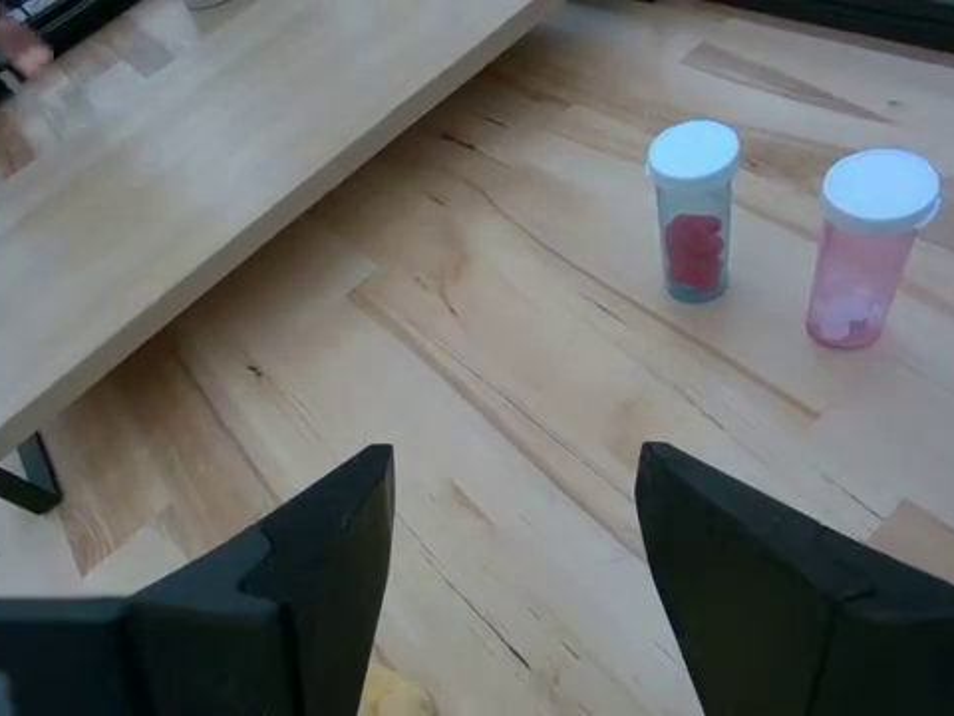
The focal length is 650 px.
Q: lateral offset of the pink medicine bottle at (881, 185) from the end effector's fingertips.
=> right: 101 mm
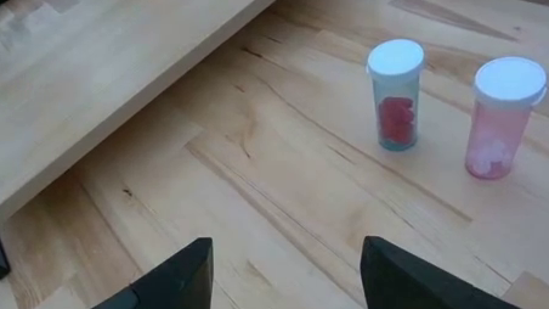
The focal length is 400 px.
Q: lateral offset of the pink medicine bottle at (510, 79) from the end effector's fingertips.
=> right: 101 mm
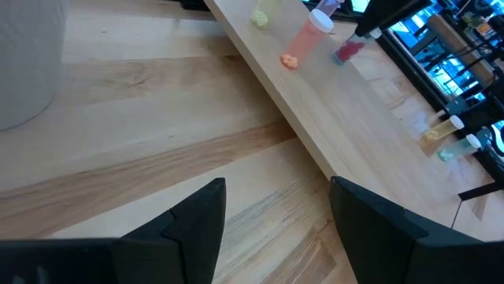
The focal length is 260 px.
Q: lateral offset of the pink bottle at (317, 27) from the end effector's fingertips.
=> right: 52 mm
